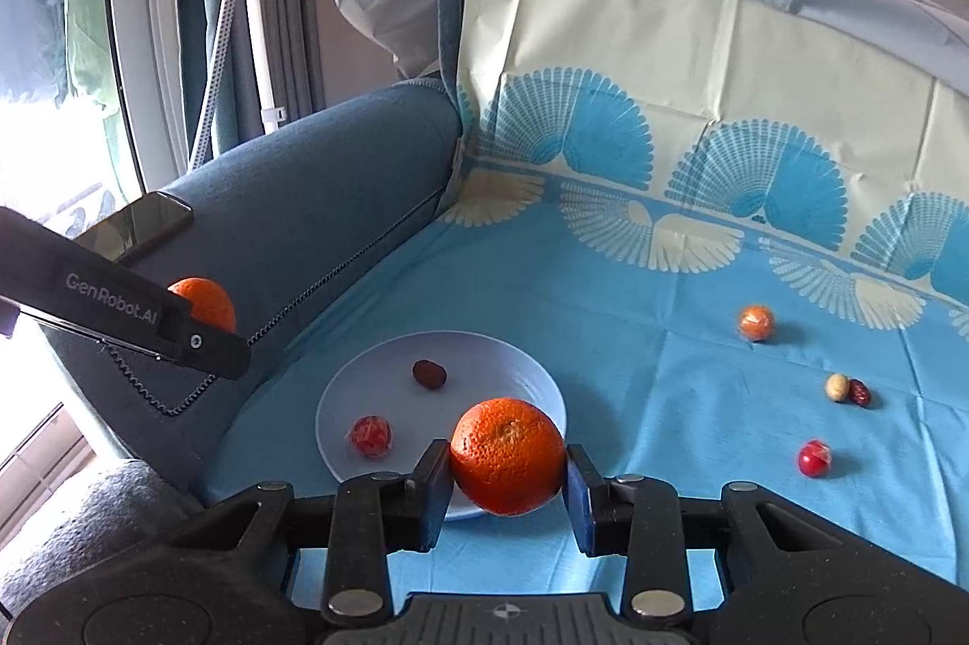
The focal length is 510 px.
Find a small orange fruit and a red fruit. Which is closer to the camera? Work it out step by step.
Small orange fruit: pixel (507, 445), depth: about 13.0 cm
Red fruit: pixel (370, 433), depth: about 37.4 cm
Compare the depths: 13.0 < 37.4
Closer: small orange fruit
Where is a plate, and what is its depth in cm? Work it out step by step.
Pixel: (484, 368)
Edge pixels: (315, 426), (546, 370)
Size in pixels = sqrt((546 - 315)^2 + (426 - 370)^2) = 238 px
Physical size: about 19.9 cm
Depth = focal length * physical size / size in pixels = 510 * 19.9 / 238 = 42.6 cm
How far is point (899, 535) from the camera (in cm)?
31.6
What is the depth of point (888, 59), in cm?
49.2
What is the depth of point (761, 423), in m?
0.43
